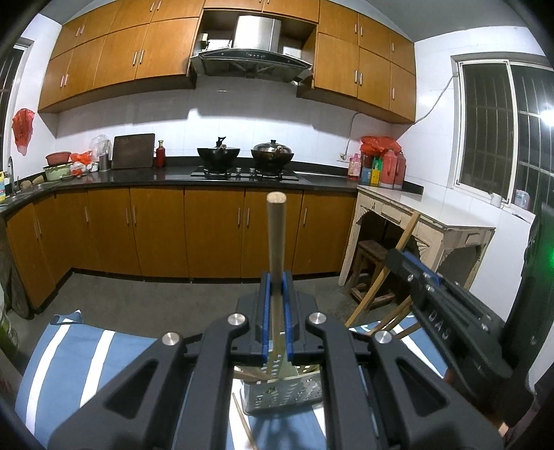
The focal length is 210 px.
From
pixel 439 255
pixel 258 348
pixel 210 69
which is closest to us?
pixel 258 348

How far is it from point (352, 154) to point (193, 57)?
1660 millimetres

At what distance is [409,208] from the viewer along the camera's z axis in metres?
0.921

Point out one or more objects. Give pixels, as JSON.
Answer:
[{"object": "thick round wooden stick", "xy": [276, 235]}]

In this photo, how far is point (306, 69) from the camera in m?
1.212

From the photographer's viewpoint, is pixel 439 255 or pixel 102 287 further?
pixel 102 287

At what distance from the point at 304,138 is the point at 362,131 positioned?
644 mm

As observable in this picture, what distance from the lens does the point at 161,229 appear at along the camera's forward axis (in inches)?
48.80

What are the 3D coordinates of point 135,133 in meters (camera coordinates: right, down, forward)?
(-1.221, -0.802, 1.423)

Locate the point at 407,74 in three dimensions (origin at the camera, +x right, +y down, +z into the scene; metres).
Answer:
(1.261, -1.460, 1.365)

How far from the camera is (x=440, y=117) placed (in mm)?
1262

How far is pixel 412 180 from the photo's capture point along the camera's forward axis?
1.716 meters

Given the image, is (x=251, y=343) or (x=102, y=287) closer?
(x=251, y=343)

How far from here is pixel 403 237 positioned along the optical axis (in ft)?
0.530

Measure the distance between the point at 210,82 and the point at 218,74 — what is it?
102mm

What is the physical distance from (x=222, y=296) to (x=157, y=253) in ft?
1.792

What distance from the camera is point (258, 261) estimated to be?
1.496 m

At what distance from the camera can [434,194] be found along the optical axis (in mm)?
1462
